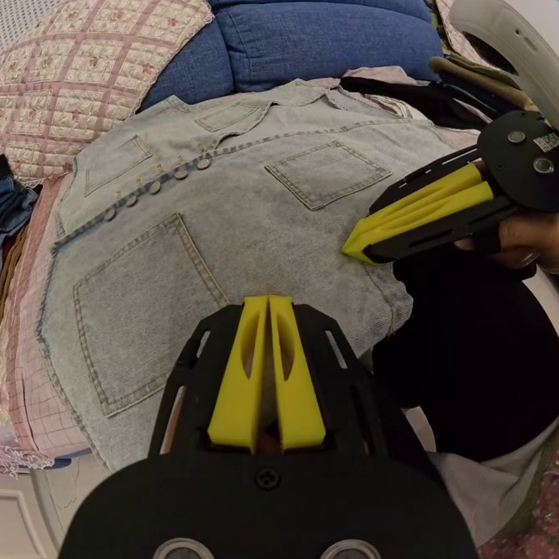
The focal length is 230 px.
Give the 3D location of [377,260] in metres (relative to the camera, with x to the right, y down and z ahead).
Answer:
(0.131, -0.027, 0.299)

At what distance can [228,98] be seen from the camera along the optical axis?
77.8cm

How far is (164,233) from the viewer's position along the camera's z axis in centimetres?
37.9

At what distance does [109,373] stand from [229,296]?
20.9 centimetres

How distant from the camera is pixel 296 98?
74.6 cm

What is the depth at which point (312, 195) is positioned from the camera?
40.2 cm

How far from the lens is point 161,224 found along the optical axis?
39.1 cm

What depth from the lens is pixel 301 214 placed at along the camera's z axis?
0.38m

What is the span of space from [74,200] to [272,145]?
2.070 feet

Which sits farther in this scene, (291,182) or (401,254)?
(291,182)

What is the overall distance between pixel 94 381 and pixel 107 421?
2.49 inches

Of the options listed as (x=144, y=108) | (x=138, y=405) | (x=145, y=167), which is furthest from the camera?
(x=144, y=108)

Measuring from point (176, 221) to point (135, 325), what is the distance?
0.20 meters

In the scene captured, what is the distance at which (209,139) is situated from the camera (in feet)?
1.85

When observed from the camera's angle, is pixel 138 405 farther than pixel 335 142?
No

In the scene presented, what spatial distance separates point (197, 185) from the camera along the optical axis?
45.0 cm

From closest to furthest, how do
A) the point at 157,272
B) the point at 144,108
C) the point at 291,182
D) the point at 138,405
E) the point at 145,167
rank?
the point at 138,405 < the point at 157,272 < the point at 291,182 < the point at 145,167 < the point at 144,108

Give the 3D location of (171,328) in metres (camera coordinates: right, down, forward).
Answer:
(-0.147, 0.064, 0.291)

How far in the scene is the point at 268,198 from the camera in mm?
405

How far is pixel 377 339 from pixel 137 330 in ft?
1.06

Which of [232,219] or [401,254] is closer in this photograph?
[401,254]

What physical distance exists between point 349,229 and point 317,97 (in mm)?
701

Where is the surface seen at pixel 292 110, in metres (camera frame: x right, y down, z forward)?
(0.043, -0.522, 0.618)
